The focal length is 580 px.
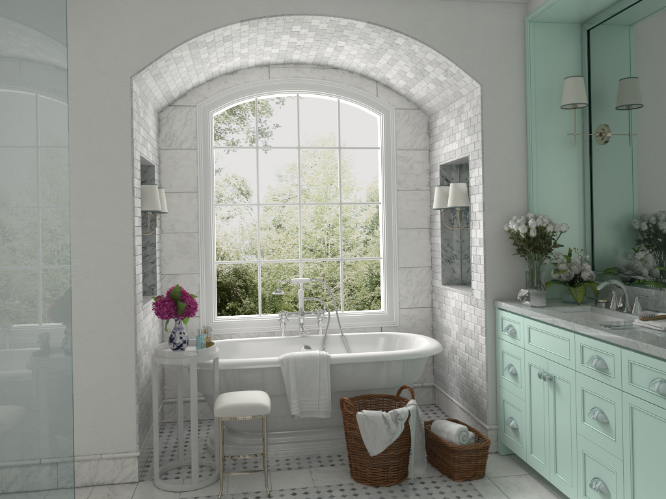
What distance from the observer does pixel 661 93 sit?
3.55 metres

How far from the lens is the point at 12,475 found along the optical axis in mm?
1996

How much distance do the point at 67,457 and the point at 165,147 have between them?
3.07 meters

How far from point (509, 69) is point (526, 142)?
0.56 m

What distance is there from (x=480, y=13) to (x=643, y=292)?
7.48ft

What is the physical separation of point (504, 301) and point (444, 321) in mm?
1014

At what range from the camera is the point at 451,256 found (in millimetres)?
5220

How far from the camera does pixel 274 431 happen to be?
439 centimetres

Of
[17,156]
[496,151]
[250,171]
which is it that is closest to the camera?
[17,156]

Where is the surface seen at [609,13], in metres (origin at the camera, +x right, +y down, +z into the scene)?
(1.92, -1.48, 4.01)

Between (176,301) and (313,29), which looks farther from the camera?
(313,29)

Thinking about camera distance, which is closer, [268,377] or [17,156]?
[17,156]

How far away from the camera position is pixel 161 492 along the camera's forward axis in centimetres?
374

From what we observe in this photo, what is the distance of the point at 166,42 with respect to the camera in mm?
3949

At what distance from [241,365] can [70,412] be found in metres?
1.56

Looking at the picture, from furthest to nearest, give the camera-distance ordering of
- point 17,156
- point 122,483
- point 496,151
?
point 496,151, point 122,483, point 17,156

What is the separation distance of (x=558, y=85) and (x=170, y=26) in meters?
2.85

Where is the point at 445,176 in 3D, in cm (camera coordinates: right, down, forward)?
(102, -44, 522)

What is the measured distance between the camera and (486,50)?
4.30 m

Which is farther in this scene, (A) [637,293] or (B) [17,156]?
(A) [637,293]

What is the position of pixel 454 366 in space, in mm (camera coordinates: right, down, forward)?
(1041, 1204, 4921)

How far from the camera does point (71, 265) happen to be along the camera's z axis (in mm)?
3845

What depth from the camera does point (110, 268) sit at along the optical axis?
388 centimetres
